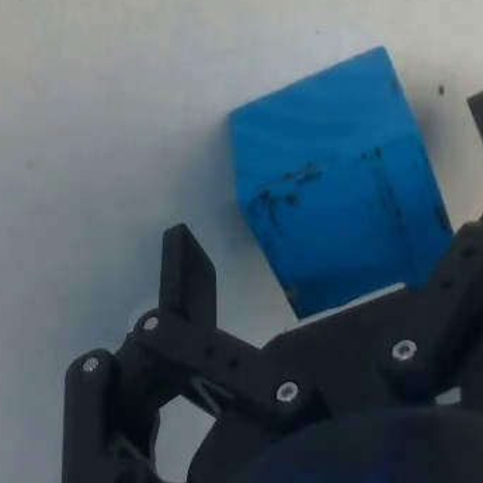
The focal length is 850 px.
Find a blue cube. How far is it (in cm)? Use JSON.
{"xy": [333, 177], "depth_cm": 21.5}
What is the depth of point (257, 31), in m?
0.244
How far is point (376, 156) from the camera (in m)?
0.211
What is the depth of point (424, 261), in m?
0.230
